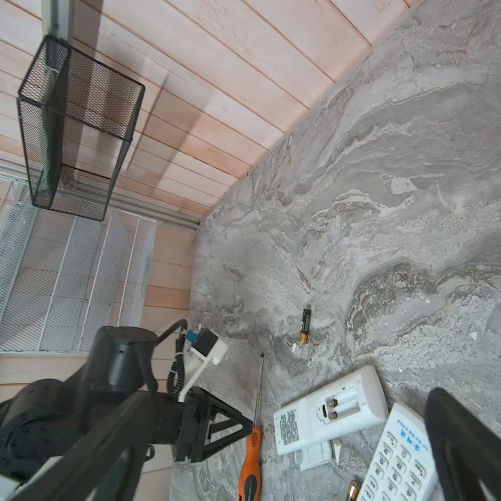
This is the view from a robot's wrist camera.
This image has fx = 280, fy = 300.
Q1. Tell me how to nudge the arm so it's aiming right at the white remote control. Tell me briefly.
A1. 10.0 centimeters right and 18.3 centimeters down, then it's aligned.

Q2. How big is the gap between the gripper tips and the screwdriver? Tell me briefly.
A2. About 40.5 centimeters.

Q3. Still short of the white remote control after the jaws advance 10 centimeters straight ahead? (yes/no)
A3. no

